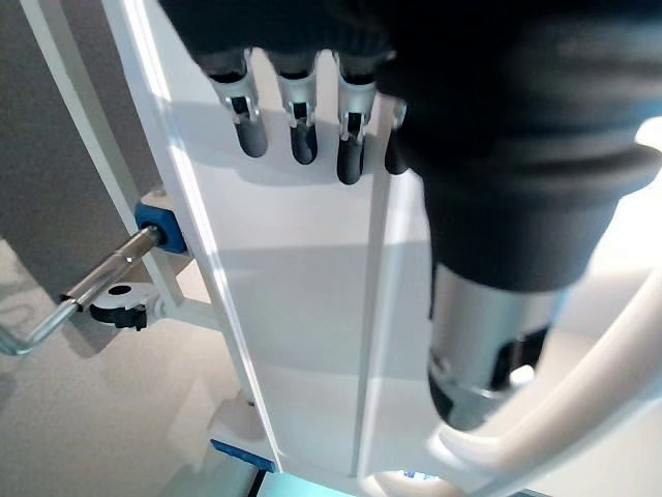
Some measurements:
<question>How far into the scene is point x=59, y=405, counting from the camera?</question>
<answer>26.5 in</answer>
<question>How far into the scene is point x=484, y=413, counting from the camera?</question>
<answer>3.4 in</answer>
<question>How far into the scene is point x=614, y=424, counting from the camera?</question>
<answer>8.0 in</answer>
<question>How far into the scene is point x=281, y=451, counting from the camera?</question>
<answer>18.4 in</answer>
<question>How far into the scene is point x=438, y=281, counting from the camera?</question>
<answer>3.0 in</answer>
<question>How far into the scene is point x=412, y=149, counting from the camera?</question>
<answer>2.5 in</answer>
